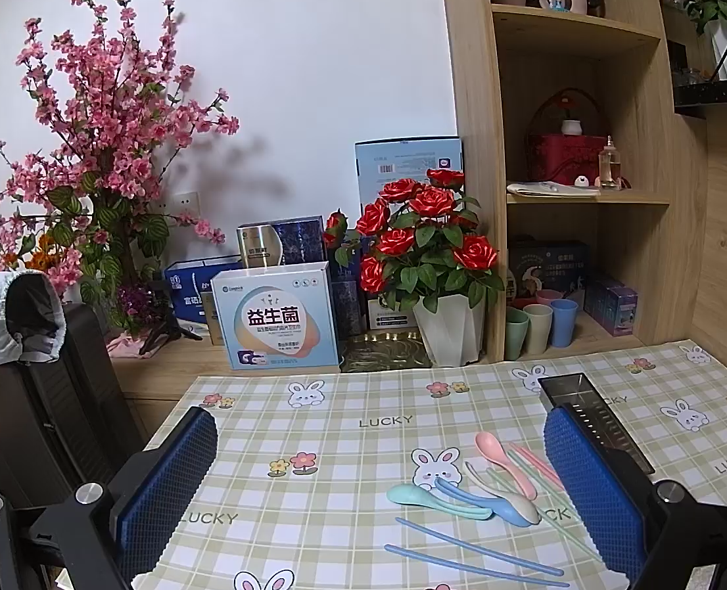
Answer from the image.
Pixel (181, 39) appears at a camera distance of 95.6 centimeters.
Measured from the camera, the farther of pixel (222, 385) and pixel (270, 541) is pixel (222, 385).
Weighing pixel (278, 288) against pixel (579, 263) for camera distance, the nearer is pixel (278, 288).
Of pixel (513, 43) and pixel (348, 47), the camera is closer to pixel (513, 43).
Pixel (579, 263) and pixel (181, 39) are 135.6 centimeters apart.
